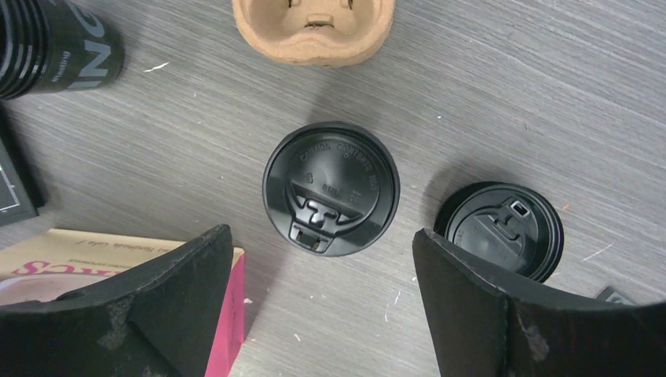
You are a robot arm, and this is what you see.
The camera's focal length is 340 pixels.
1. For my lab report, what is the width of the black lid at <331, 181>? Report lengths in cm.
8.5 cm
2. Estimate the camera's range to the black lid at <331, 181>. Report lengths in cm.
I'd estimate 21.2 cm.
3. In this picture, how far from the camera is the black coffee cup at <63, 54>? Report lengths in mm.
I'd estimate 230 mm.
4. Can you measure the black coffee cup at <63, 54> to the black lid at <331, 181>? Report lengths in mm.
Around 204 mm.
